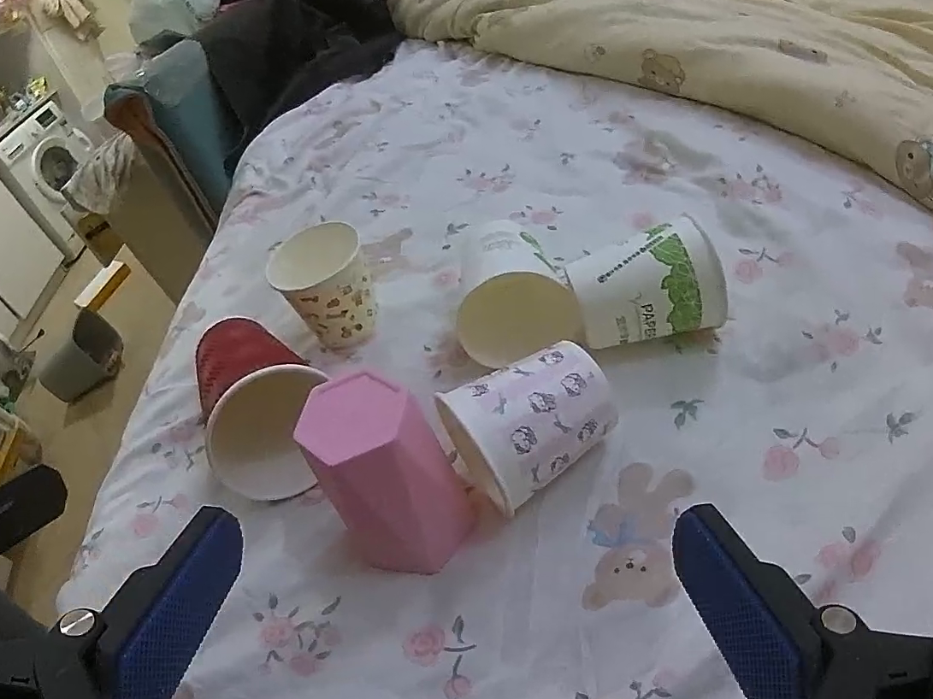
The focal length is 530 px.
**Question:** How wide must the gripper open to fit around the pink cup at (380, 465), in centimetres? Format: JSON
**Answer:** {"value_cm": 5.3}

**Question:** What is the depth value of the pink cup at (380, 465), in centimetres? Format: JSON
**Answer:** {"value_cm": 20.3}

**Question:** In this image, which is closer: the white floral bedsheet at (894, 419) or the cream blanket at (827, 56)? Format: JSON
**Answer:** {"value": "white floral bedsheet"}

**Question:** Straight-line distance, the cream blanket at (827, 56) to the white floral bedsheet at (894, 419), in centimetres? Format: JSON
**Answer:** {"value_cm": 37.0}

